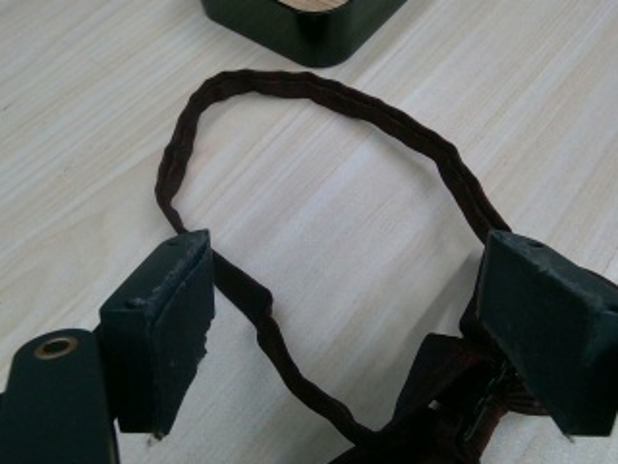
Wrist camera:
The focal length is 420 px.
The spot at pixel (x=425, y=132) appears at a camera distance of 17.7 cm.
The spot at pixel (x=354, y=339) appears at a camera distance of 14.5 cm.
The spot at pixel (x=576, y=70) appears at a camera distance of 19.0 cm.
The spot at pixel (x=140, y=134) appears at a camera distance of 19.3 cm.
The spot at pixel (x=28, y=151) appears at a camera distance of 19.4 cm.
